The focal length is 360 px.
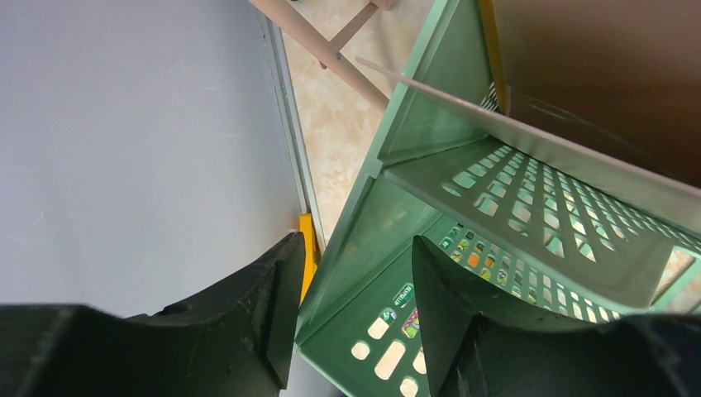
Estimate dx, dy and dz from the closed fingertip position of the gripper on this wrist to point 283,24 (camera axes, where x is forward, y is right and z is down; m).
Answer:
(0.056, -0.042, -0.120)

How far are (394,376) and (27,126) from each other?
0.307m

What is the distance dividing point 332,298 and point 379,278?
1.83 inches

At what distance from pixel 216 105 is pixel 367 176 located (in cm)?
36.3

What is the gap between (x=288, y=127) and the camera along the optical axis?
20.05 inches

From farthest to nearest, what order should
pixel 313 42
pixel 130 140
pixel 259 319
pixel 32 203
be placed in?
pixel 130 140 → pixel 32 203 → pixel 313 42 → pixel 259 319

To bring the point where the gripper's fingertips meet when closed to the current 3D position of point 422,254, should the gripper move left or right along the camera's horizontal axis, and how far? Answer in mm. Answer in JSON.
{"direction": "right", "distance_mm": 22}

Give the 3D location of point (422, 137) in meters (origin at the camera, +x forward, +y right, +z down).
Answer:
(0.141, 0.026, -0.024)

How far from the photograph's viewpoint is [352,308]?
168 millimetres

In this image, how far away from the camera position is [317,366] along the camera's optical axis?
137 mm

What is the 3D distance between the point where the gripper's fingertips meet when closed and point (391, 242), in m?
0.049

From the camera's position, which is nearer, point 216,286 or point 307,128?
point 216,286

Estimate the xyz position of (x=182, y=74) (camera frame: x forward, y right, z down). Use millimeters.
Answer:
(383, -188, -134)

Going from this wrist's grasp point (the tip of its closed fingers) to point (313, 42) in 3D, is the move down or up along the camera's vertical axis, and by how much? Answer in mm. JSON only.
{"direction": "up", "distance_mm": 119}

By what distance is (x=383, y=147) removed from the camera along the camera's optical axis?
0.116 m

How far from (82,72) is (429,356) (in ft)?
1.145

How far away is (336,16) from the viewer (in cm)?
40.1

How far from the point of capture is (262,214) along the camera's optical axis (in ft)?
1.515

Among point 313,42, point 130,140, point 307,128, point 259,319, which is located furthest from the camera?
point 307,128

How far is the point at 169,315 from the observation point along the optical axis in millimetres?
68

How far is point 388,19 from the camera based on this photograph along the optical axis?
37.3 cm

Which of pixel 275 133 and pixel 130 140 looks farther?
pixel 275 133

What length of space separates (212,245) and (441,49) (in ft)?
1.116

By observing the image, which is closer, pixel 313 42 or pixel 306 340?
pixel 306 340

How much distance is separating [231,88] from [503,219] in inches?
16.16

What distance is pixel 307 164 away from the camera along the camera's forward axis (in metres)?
0.463

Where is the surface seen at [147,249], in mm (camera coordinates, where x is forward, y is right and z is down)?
(326, -192, 47)
